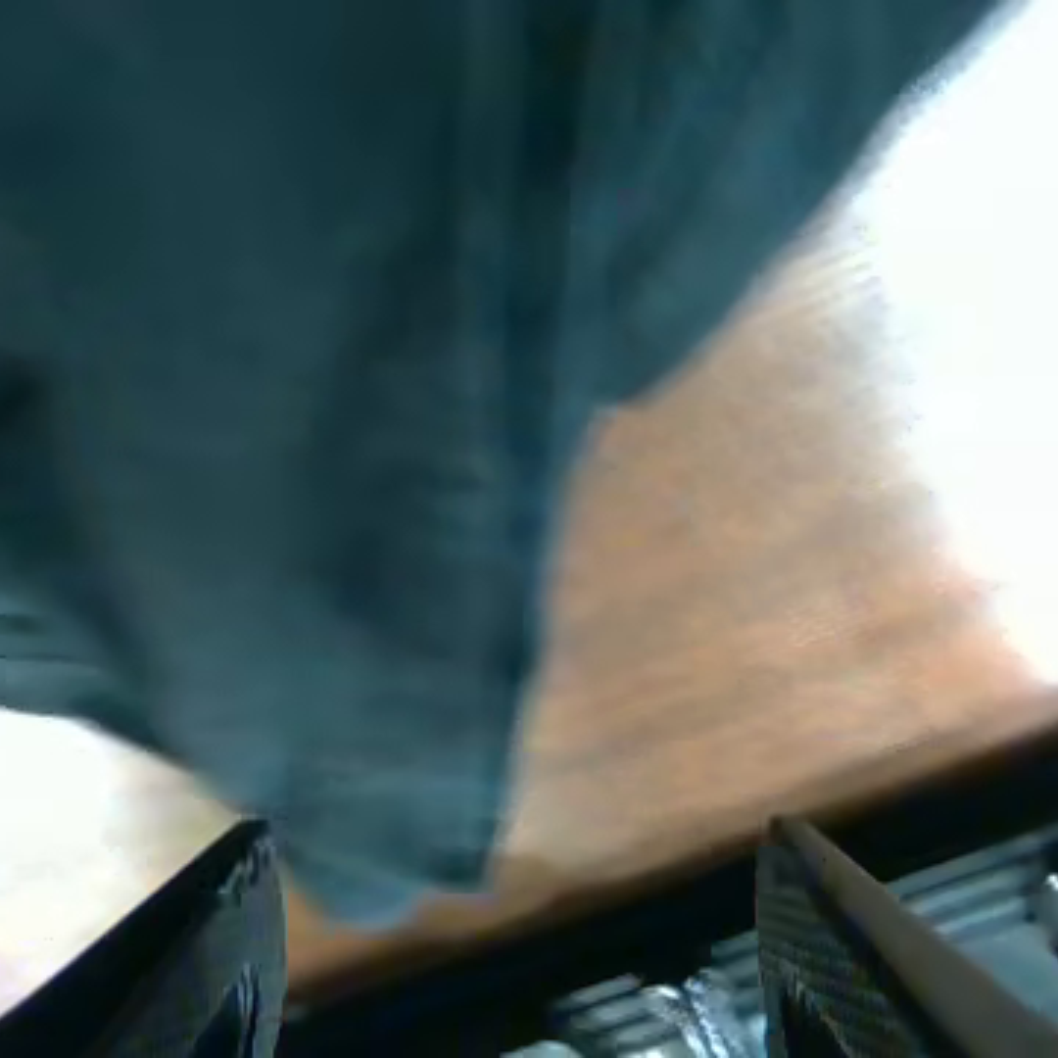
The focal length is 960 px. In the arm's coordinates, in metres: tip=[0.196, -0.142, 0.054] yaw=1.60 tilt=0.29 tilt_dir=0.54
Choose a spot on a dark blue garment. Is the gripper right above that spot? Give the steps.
Dark blue garment: at (127, 307)
Where the gripper would land: (462, 486)
Offset right in the picture ~ -0.040 m
Offset up in the picture ~ 0.031 m
Picture right, in the arm's axes = (cos(yaw), sin(yaw)) = (cos(1.60), sin(1.60)) = (-0.029, 1.000)
Picture up, in the arm's axes = (-sin(yaw), cos(yaw)) = (-1.000, -0.029)
Move = offset right * picture right + offset up * picture up = -0.040 * (-0.029, 1.000) + 0.031 * (-1.000, -0.029) = (-0.030, -0.041) m
New position = tip + move = (0.196, -0.142) + (-0.030, -0.041) = (0.166, -0.183) m
Length of the move = sqrt((-0.030)**2 + (-0.041)**2) = 0.051 m
Lined up (within 0.02 m)? 0.051 >= 0.02, so no
